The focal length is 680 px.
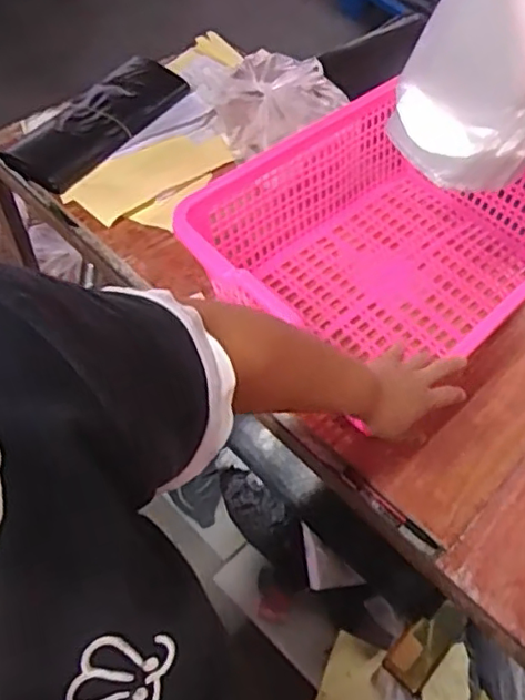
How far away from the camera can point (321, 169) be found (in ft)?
3.104

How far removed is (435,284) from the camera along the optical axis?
96.0 cm

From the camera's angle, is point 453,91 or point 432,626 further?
point 432,626

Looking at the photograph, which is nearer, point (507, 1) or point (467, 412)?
point (507, 1)

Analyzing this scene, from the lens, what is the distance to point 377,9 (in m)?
2.463

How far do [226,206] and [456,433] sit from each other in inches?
16.08

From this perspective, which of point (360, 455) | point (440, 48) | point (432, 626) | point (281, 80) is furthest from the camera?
point (432, 626)

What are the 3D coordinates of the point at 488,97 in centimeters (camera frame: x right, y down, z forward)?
(21.0, -23.5, 59.0)

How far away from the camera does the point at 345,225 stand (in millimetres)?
1027

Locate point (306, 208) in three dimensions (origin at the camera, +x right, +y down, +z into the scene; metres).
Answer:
(0.069, -0.210, 0.971)

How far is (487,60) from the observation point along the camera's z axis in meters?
0.567

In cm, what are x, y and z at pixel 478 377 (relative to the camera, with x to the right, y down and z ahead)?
(29.2, 3.4, 87.8)

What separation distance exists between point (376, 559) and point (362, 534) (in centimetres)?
5.0

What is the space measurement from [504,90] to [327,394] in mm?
321

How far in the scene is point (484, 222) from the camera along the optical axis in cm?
102.6

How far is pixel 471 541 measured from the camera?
0.759 m

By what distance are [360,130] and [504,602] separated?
649 millimetres

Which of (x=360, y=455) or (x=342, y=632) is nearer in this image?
(x=360, y=455)

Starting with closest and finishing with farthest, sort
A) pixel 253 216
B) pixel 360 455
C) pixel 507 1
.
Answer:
pixel 507 1 → pixel 360 455 → pixel 253 216

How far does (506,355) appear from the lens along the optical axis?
89.4 cm

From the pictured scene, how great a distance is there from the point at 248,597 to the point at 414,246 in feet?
2.270

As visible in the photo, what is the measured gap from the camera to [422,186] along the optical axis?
1.071m

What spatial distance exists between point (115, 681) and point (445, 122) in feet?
1.780
